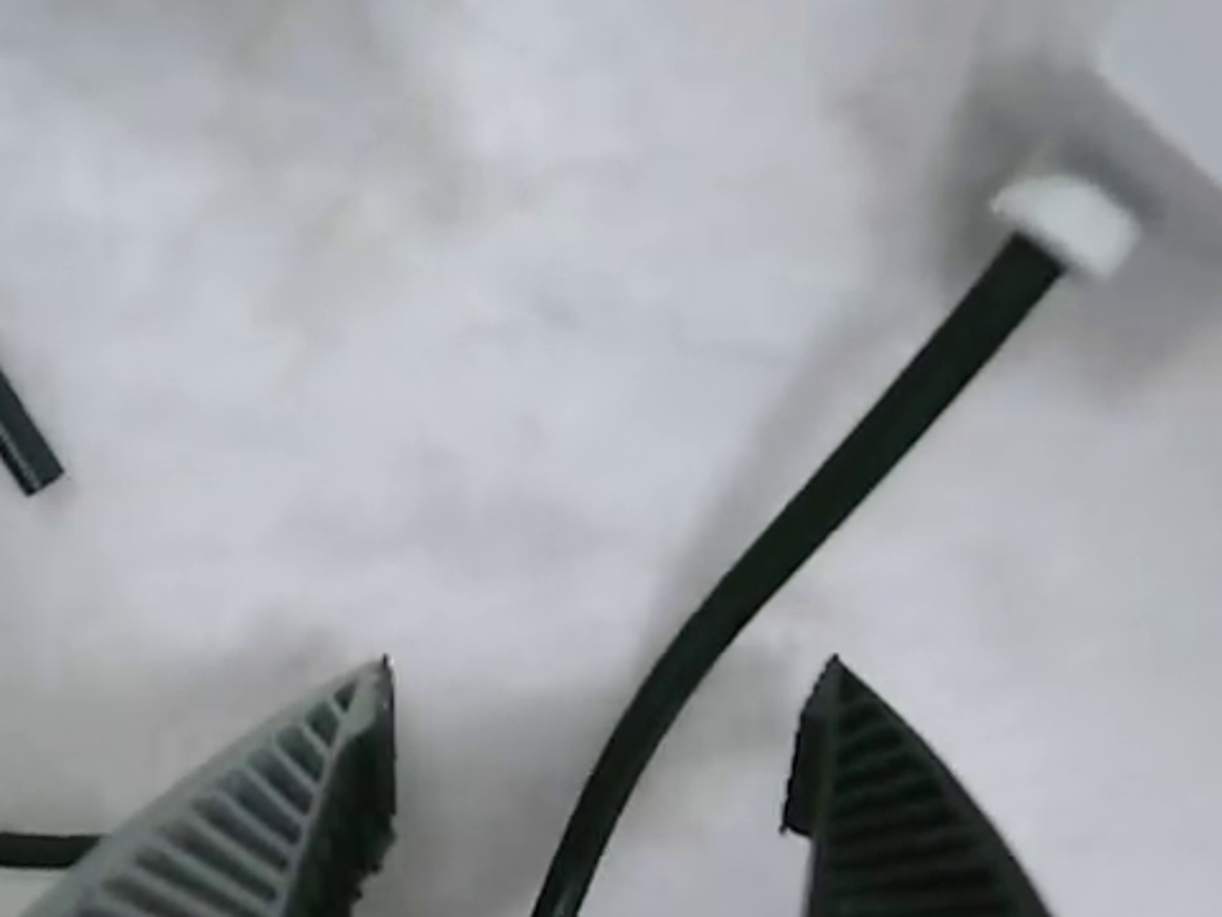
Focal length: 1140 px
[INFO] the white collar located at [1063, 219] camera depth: 10.0 cm
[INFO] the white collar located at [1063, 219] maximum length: 1.2 cm
